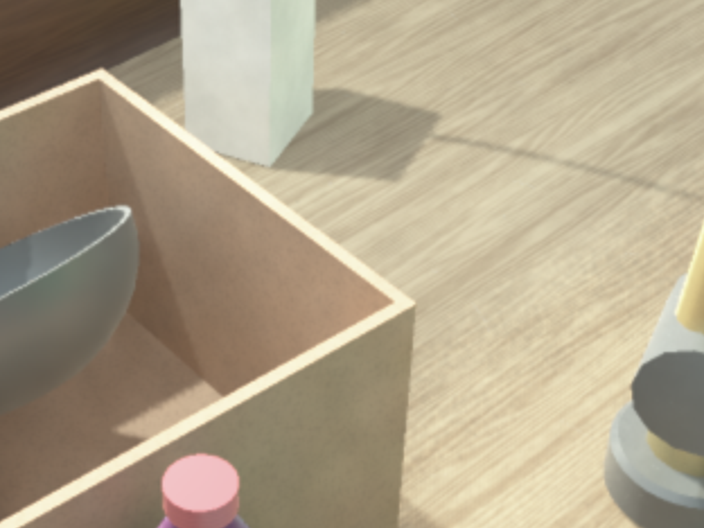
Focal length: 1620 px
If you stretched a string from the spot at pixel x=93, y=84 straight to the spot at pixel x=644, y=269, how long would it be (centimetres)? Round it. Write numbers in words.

Thirty-eight centimetres

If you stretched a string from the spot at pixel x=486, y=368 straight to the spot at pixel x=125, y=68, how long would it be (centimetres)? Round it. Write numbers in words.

Forty-one centimetres

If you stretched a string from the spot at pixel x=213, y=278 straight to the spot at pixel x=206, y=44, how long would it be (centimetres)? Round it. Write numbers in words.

Twenty-five centimetres

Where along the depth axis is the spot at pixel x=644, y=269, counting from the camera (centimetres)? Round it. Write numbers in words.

One hundred six centimetres

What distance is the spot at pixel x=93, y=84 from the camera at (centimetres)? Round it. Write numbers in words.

Ninety-one centimetres

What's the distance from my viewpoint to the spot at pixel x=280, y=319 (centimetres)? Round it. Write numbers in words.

Eighty-six centimetres

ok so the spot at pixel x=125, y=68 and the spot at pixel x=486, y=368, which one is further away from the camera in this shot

The spot at pixel x=125, y=68

